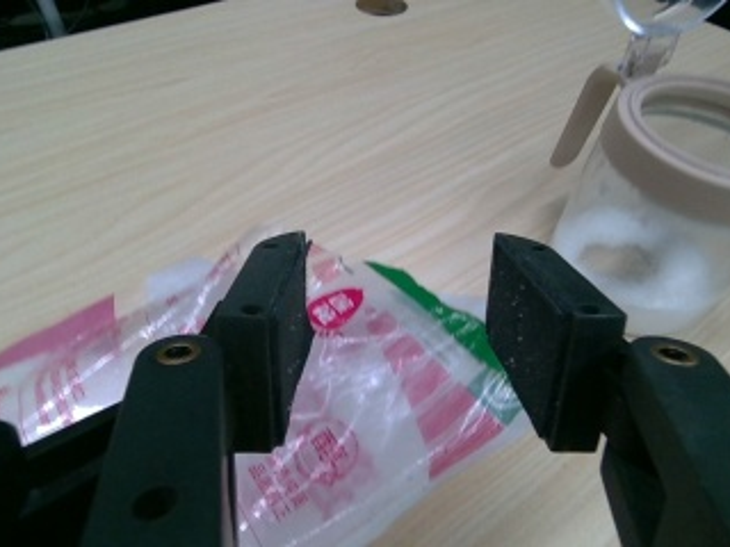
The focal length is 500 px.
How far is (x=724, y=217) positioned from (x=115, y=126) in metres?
0.338

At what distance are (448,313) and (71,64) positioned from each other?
1.194 feet

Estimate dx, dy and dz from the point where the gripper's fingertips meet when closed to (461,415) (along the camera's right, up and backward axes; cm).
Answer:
(2.0, -3.7, -4.0)

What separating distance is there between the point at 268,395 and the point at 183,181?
0.809ft

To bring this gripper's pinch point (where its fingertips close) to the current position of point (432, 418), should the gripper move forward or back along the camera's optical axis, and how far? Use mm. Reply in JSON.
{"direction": "forward", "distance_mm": 41}

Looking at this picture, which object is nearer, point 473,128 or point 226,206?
point 226,206

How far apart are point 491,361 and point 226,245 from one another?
157mm

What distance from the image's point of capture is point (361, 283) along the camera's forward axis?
19.5 cm

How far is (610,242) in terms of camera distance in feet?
0.695

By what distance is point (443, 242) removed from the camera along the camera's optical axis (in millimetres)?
270

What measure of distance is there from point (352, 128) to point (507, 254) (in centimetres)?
25.7

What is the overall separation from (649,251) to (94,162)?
30.4 centimetres

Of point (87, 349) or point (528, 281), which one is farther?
point (87, 349)

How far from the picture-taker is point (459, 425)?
152 millimetres

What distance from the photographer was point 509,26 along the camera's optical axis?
1.473ft

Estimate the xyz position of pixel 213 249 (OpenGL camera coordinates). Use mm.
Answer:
(-79, 13, -259)

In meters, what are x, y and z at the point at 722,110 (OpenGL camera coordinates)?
(0.154, 0.070, -0.211)

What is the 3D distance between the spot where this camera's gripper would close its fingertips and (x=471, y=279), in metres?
0.147

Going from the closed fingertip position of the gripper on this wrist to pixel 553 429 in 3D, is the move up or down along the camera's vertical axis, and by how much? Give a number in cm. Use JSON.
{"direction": "down", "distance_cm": 1.8}

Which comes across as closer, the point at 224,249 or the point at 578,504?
the point at 578,504

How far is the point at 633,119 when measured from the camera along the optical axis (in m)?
0.189

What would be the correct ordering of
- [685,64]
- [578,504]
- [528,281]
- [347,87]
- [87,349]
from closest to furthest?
[528,281] → [87,349] → [578,504] → [347,87] → [685,64]

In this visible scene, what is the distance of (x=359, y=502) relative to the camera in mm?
144

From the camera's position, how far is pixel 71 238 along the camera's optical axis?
261mm

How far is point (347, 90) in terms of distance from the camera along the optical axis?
1.204 ft

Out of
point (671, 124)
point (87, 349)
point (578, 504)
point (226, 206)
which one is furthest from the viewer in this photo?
point (226, 206)

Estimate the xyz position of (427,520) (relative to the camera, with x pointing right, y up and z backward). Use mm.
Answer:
(23, -91, -182)
